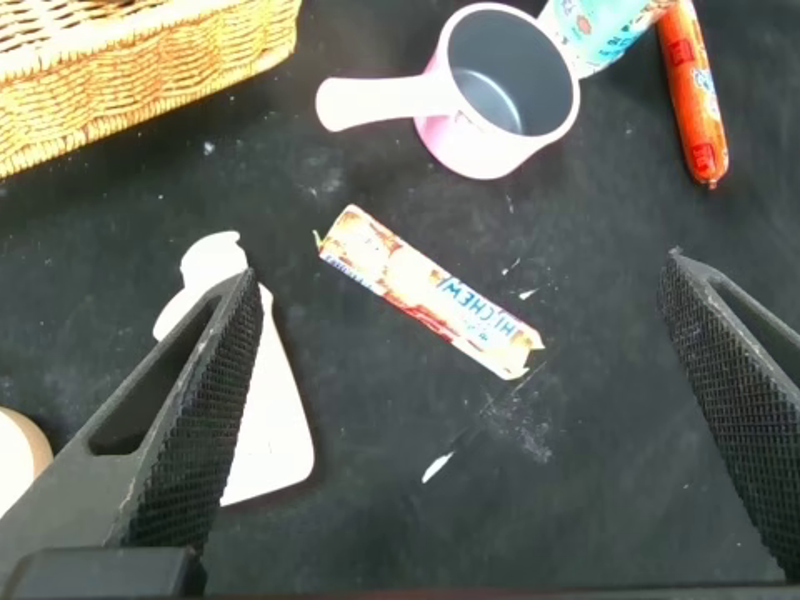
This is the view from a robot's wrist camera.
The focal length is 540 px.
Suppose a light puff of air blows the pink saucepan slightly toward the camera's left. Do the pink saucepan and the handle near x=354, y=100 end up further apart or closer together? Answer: closer together
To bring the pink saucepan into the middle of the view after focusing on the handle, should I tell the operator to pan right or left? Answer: right
